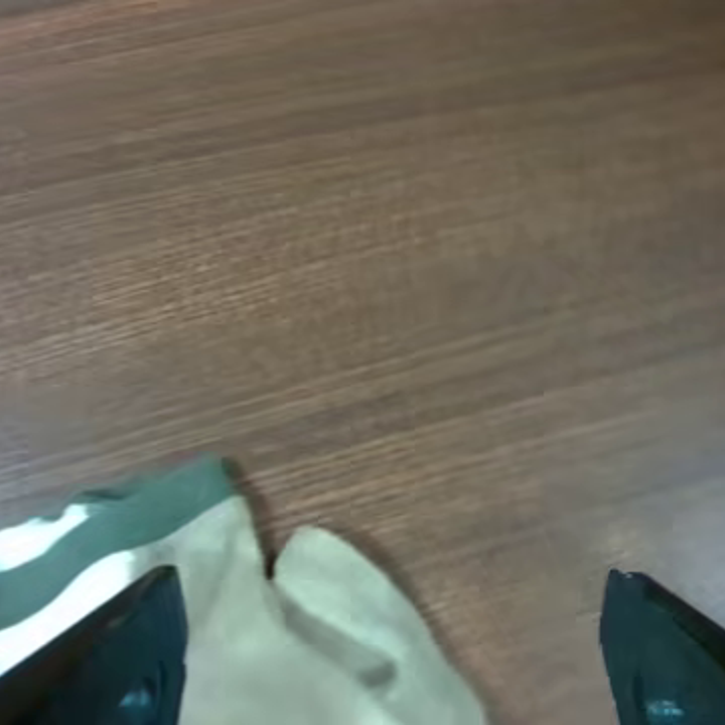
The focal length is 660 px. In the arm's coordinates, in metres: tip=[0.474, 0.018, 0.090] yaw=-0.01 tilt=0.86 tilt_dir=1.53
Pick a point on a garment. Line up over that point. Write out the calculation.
Garment: pixel (315, 651)
Spot straight below the gripper: (397, 630)
Offset right in the picture: about -0.023 m
Offset up in the picture: about -0.006 m
Picture right, in the arm's axes = (cos(yaw), sin(yaw)) = (cos(-0.01), sin(-0.01)) = (1.000, -0.010)
Picture up, in the arm's axes = (-sin(yaw), cos(yaw)) = (0.010, 1.000)
Move = offset right * picture right + offset up * picture up = -0.023 * (1.000, -0.010) + (-0.006) * (0.010, 1.000) = (-0.023, -0.006) m
New position = tip + move = (0.474, 0.018) + (-0.023, -0.006) = (0.451, 0.012) m
Distance to move = sqrt((-0.023)^2 + (-0.006)^2) = 0.024 m
Lined up before the move (within 0.02 m)? 0.024 >= 0.02, so no
